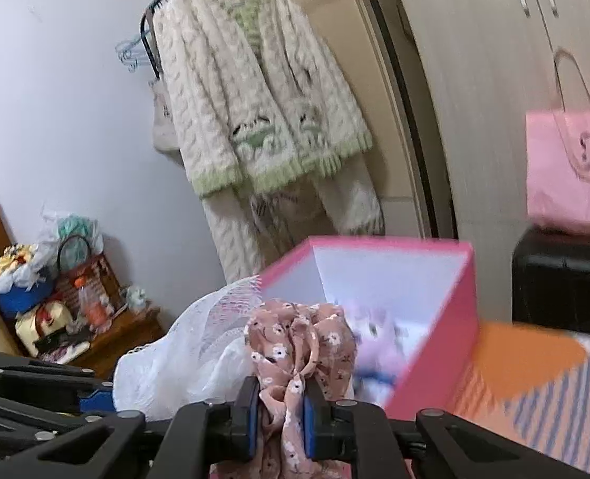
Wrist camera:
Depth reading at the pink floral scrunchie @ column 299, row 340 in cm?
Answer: 14.6
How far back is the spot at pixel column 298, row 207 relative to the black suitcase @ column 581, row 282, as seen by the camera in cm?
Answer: 84.2
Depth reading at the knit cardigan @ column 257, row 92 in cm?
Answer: 99.1
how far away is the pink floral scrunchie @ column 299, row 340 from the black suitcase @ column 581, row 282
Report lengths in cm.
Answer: 81.9
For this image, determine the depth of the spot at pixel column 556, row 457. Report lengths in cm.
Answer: 22.5
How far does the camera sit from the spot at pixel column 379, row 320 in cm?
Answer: 39.0
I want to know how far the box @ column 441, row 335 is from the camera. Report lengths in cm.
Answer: 28.0
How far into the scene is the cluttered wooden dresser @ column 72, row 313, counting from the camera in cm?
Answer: 112.1
